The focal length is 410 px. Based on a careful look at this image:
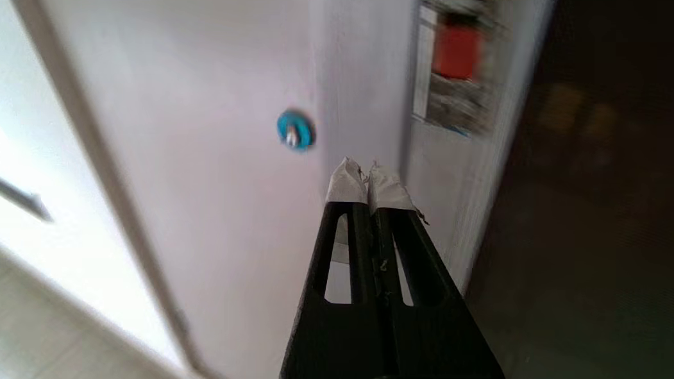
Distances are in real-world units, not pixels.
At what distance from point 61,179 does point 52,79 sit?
0.869 ft

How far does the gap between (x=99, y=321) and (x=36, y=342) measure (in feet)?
0.938

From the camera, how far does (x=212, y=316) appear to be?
857mm

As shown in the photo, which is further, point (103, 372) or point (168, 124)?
point (103, 372)

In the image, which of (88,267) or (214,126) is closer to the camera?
(214,126)

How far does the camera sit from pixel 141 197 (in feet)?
2.263

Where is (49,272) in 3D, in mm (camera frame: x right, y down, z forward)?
(-946, 272, 1328)

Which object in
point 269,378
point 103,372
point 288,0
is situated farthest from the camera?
point 103,372

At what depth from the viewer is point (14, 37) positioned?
1.925ft

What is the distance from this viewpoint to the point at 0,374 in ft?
4.468

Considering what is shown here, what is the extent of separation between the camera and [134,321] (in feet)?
3.750

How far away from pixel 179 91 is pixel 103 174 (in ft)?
1.060

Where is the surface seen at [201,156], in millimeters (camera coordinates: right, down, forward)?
(-179, -44, 541)

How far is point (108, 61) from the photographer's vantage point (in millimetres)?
518

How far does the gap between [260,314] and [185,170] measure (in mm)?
311

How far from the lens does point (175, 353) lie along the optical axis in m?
1.157

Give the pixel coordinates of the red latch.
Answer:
(458,51)

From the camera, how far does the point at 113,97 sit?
560 millimetres
